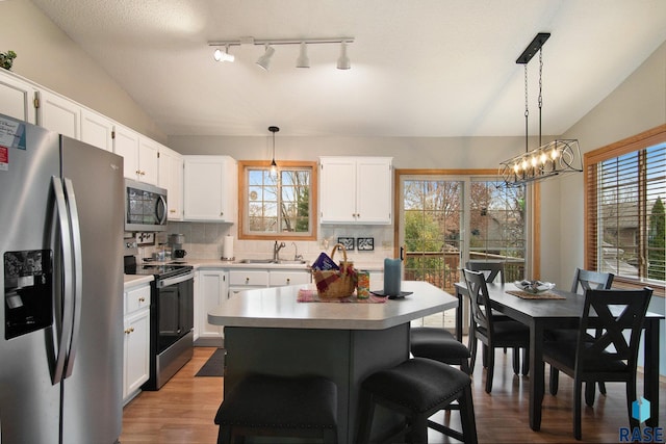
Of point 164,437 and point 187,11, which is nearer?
point 164,437

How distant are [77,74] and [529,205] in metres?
5.04

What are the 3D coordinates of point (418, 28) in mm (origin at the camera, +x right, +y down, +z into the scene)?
(686, -1546, 2775)

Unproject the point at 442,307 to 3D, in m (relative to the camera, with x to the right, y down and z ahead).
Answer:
(0.56, 0.44, 1.78)

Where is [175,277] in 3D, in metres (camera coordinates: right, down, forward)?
(-1.42, 0.50, 3.13)

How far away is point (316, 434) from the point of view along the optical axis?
1.23 metres

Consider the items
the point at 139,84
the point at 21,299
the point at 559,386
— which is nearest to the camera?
the point at 21,299

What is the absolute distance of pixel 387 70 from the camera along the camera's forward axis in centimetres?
328

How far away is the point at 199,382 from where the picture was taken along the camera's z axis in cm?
299

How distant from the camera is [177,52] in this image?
10.2 ft

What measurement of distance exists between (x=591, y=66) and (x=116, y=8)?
4091 mm

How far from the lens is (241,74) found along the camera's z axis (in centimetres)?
338

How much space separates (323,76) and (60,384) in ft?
9.98

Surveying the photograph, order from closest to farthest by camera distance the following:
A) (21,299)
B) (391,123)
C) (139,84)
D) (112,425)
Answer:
(21,299)
(112,425)
(139,84)
(391,123)

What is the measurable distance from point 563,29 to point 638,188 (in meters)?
1.73

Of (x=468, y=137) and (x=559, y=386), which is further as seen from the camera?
(x=468, y=137)

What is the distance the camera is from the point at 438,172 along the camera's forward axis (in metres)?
4.46

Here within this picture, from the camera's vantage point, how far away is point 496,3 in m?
2.53

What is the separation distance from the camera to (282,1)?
255 cm

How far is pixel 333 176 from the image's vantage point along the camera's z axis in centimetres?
415

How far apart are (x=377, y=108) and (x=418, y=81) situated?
0.61 m

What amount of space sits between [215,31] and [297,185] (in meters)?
2.09

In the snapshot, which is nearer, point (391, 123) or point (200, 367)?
point (200, 367)
